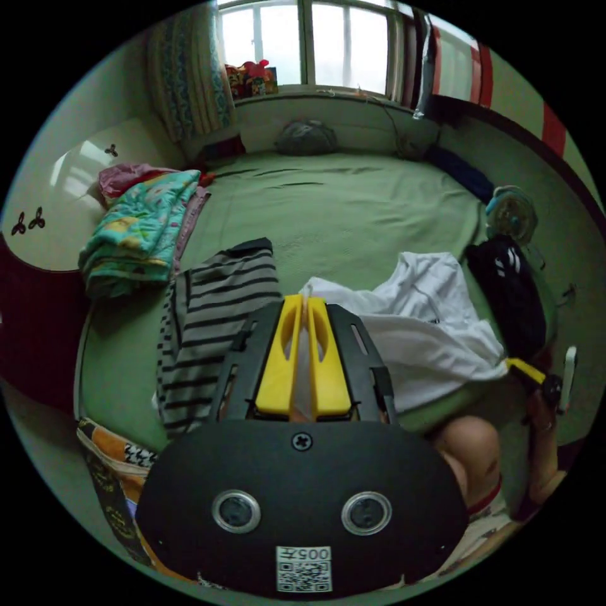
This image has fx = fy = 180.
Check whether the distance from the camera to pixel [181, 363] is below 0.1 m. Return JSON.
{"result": false}
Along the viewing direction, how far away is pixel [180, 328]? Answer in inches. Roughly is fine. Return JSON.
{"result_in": 13}
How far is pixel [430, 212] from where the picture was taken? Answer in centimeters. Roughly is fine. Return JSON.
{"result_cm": 61}
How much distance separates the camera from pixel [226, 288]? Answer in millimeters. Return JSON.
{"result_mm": 377}
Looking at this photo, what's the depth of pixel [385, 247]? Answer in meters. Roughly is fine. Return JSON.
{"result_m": 0.49}
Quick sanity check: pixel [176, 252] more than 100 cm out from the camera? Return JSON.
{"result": false}
